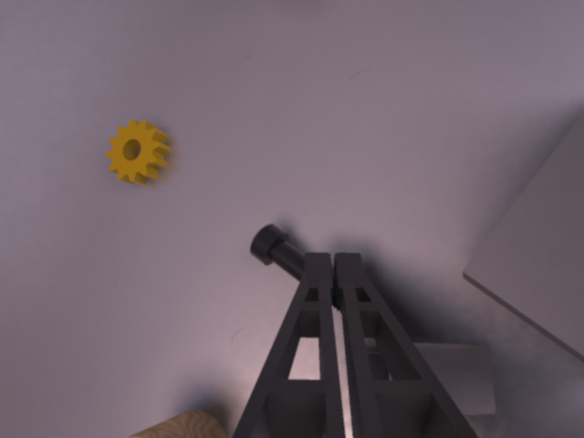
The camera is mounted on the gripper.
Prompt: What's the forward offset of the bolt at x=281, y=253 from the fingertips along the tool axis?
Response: 0.3 inches

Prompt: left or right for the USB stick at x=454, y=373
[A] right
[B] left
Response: [A] right

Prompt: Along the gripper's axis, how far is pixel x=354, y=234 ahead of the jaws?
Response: 0.5 inches

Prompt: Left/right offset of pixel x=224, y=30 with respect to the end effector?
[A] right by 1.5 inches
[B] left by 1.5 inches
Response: [B] left by 1.5 inches

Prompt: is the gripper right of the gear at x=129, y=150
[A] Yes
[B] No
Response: [A] Yes

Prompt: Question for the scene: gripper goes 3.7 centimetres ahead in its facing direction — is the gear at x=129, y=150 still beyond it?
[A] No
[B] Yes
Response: [B] Yes

